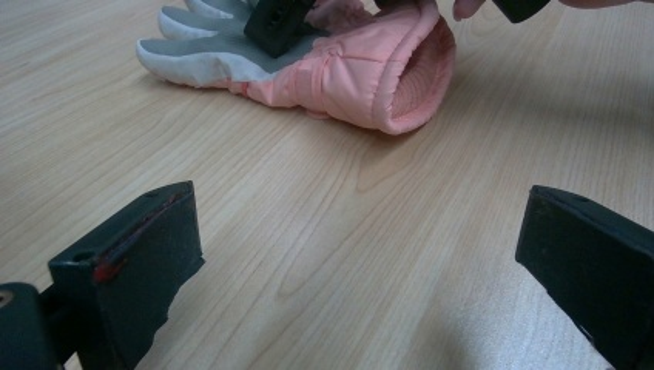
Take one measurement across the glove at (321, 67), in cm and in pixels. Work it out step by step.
Real span ≈ 18.5 cm
Opposite edges: (145, 67), (452, 67)
Span in pixels = 452 - 145 = 307 px
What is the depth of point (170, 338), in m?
0.114
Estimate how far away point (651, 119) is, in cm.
17.3
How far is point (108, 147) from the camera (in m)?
0.183
